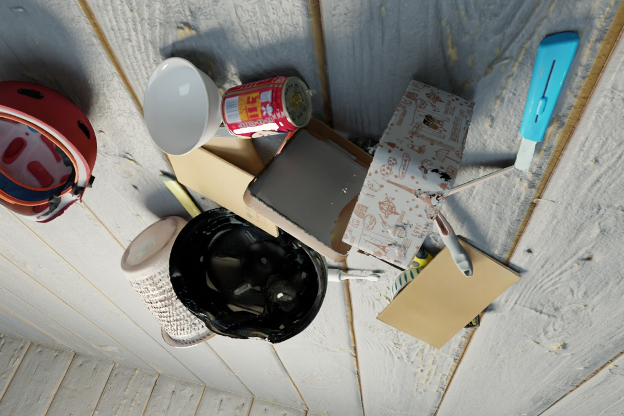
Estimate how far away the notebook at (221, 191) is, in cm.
81.7
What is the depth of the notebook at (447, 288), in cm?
91.7
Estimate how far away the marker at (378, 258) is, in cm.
94.9
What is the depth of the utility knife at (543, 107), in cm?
57.0
